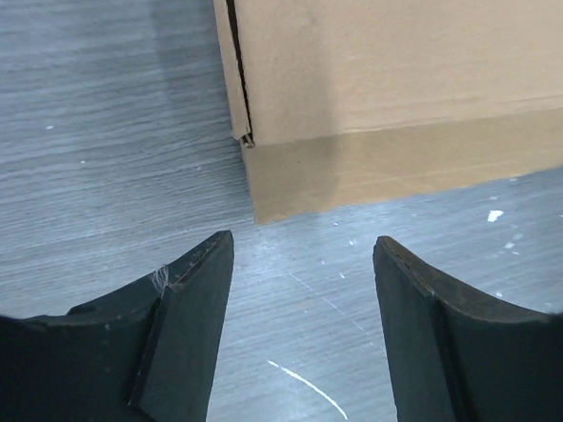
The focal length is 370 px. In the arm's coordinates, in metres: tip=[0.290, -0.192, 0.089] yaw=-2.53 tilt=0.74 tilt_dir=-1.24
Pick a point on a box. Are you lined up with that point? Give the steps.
Box: at (384, 81)
Spot straight below the gripper: (279, 213)
Error right in the image ≈ 0.038 m
Error up in the image ≈ 0.063 m
Image right, in the arm's axes = (cos(yaw), sin(yaw)) = (cos(-2.53), sin(-2.53)) = (-0.819, -0.574)
Image up, in the arm's axes = (-sin(yaw), cos(yaw)) = (0.574, -0.819)
Move = error right × image right + error up × image up = 0.038 × (-0.819, -0.574) + 0.063 × (0.574, -0.819) = (0.005, -0.073) m
New position = tip + move = (0.290, -0.192) + (0.005, -0.073) = (0.295, -0.265) m
Length of the move = √(0.005² + (-0.073)²) = 0.073 m
Lined up (within 0.02 m)? 0.073 ≥ 0.02, so no
